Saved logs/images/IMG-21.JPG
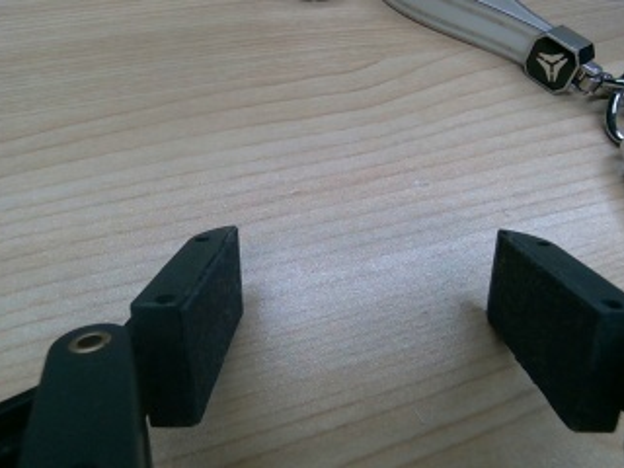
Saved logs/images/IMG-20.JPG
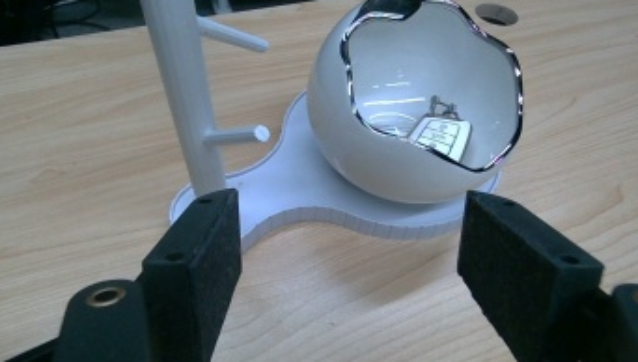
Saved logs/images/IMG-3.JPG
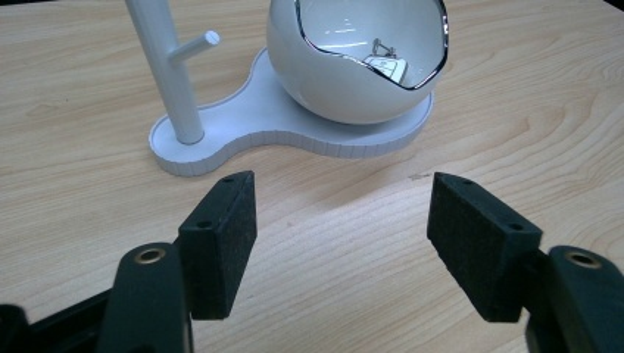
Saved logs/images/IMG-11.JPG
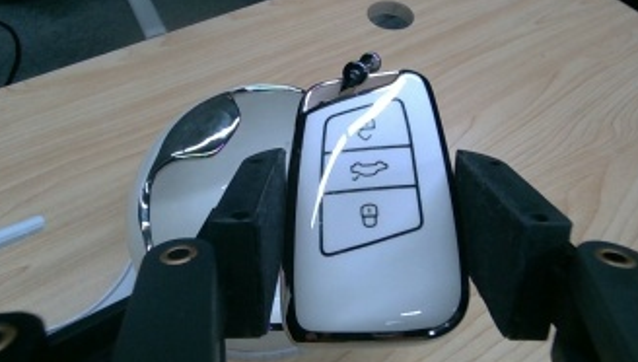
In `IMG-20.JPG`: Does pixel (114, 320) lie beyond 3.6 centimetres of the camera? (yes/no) Yes
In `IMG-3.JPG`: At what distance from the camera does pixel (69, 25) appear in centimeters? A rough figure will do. 33 centimetres
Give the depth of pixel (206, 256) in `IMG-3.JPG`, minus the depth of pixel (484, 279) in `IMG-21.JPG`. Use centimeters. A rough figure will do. -4 centimetres
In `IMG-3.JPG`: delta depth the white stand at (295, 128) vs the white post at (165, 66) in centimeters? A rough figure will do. 7 centimetres
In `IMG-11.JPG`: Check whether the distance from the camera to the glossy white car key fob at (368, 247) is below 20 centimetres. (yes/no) Yes
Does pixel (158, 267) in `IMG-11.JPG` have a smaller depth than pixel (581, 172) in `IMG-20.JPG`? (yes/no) Yes
